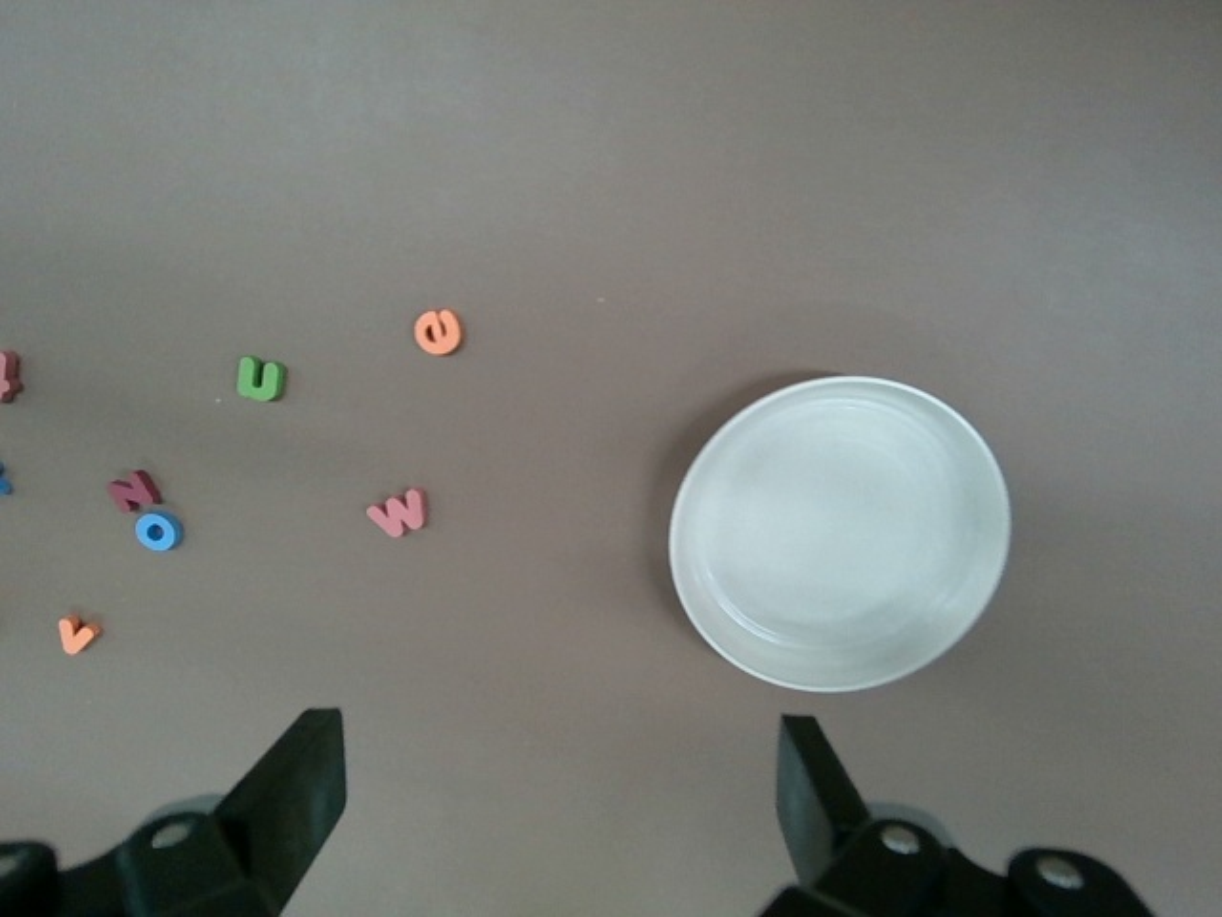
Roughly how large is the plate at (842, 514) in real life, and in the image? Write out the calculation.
Physical size ≈ 19.7 cm
Edge pixels: (671, 533), (1009, 533)
Size in pixels = 1009 − 671 = 338 px
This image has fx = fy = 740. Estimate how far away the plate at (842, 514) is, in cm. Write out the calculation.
Distance from the camera = focal length × physical size ÷ size in pixels = 740 × 19.7 ÷ 338 = 43.1 cm
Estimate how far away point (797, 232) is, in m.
0.41
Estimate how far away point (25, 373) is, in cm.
44.6
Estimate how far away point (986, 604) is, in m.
0.47
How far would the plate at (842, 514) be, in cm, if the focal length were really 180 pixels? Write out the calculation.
Distance from the camera = focal length × physical size ÷ size in pixels = 180 × 19.7 ÷ 338 = 10.5 cm
